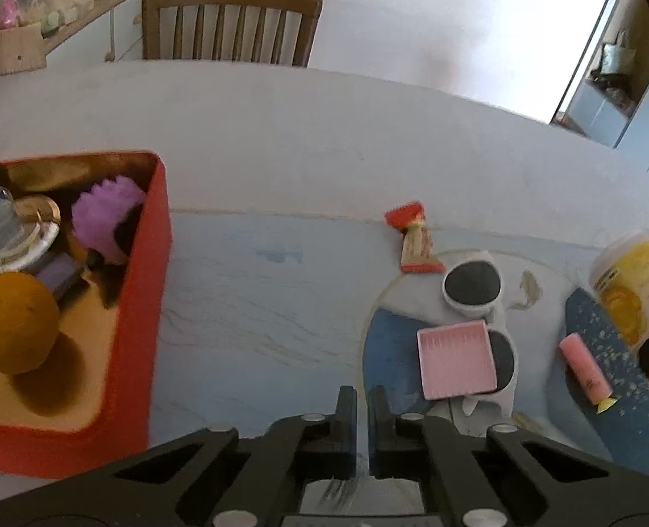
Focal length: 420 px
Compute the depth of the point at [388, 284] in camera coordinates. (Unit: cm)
about 28.7 cm
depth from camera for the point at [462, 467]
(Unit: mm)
about 73 mm
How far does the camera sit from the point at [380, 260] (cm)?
about 30.1 cm
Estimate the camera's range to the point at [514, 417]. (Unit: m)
about 0.226 m
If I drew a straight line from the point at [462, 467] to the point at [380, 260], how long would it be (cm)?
about 23.2 cm
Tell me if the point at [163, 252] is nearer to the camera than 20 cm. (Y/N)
N
